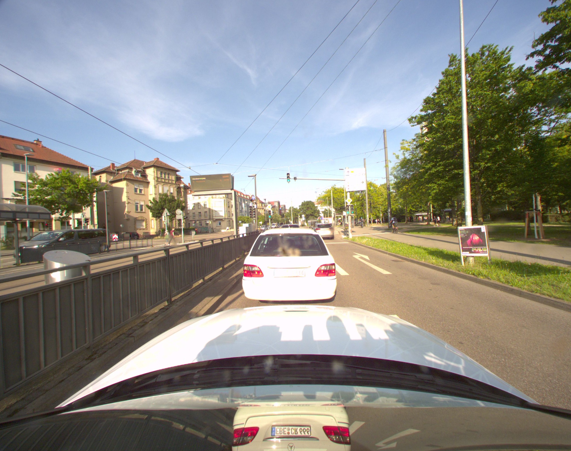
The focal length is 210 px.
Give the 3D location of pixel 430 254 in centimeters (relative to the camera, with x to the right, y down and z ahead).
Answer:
(584, 115, 849)

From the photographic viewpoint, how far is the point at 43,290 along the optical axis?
6.29m

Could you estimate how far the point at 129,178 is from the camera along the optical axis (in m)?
44.7

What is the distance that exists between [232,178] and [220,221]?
70696 millimetres

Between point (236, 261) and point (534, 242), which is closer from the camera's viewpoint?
point (236, 261)

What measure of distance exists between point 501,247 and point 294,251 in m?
10.3

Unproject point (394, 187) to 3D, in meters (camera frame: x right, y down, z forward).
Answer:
(11.74, -4.05, 22.83)

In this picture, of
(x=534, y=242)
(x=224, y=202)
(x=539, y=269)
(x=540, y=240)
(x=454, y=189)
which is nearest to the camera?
(x=539, y=269)

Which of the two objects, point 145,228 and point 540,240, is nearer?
point 540,240

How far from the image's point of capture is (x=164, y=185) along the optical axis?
164 feet

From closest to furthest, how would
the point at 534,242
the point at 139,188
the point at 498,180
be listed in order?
1. the point at 534,242
2. the point at 498,180
3. the point at 139,188

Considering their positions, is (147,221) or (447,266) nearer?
(447,266)

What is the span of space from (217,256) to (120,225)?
43358mm

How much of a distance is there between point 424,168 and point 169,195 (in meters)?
52.0

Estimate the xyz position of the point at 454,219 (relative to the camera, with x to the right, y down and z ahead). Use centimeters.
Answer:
(2278, -76, 2844)

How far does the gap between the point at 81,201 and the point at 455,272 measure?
41.3 metres

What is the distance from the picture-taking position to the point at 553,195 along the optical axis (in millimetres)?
11649

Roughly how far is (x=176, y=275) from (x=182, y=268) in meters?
0.26

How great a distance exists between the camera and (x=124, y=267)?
2.80 m

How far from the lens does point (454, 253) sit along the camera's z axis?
776cm

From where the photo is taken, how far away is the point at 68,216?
29.9 metres

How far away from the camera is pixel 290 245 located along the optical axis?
3638 millimetres

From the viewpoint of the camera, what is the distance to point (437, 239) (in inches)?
518
